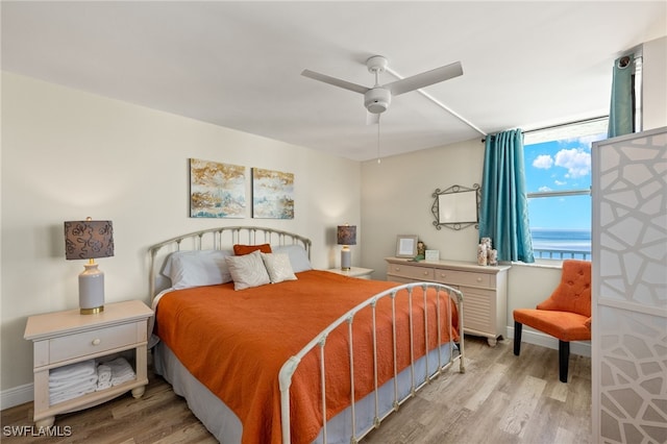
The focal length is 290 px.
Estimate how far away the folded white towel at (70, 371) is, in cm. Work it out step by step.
Opposite edges: (49, 375), (96, 366)
True size ~ 34.6 cm
Size in the image = sqrt((96 - 49)**2 + (375 - 366)**2) = 48 px
Depth = focal length * true size / size in the image = 290 * 34.6 / 48 = 209.0 cm
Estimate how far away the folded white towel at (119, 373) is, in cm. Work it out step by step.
Opposite edges: (110, 380), (134, 372)
True size ~ 20.7 cm
Size in the image = sqrt((134 - 110)**2 + (380 - 372)**2) = 25 px
Depth = focal length * true size / size in the image = 290 * 20.7 / 25 = 240.1 cm
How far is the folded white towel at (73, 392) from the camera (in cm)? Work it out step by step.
Opposite edges: (49, 394), (96, 386)
True size ~ 34.0 cm
Size in the image = sqrt((96 - 49)**2 + (394 - 386)**2) = 48 px
Depth = focal length * true size / size in the image = 290 * 34.0 / 48 = 205.4 cm
